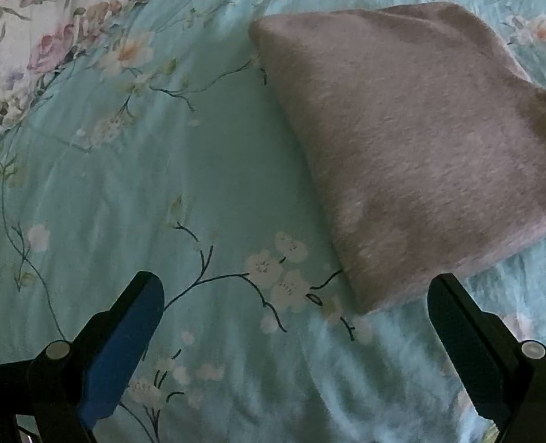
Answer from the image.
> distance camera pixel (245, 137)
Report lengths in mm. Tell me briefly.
Pixel (245, 137) lies at roughly 310 millimetres from the camera.
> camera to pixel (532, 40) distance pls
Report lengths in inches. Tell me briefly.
In camera coordinates, pixel (532, 40) has a depth of 13.2 inches.
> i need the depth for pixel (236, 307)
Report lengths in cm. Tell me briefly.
Pixel (236, 307) has a depth from the camera of 22.8 centimetres.
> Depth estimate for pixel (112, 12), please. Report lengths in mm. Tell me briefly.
From the viewpoint of this photo, pixel (112, 12) is 480 millimetres away.
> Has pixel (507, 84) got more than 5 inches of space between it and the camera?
yes
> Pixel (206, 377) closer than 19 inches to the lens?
yes
